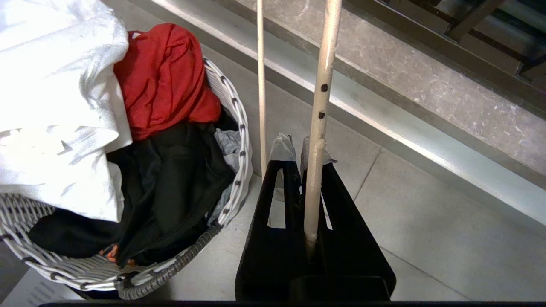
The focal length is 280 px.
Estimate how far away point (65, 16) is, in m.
0.30
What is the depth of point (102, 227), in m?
0.38
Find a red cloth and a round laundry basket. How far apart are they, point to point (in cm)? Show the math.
Red cloth: pixel (169, 97), depth ≈ 35.6 cm
Round laundry basket: pixel (90, 274), depth ≈ 34.8 cm
Offset in the image plane ≈ 24.7 cm
Depth offset = 35.6 - 34.8 = 0.8 cm
Distance = √(offset in the image plane² + depth offset²) = √(24.7² + 0.8²) = 24.7 cm
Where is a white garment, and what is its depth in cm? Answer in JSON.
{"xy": [63, 36], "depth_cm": 29.1}
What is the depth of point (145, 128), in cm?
36.5
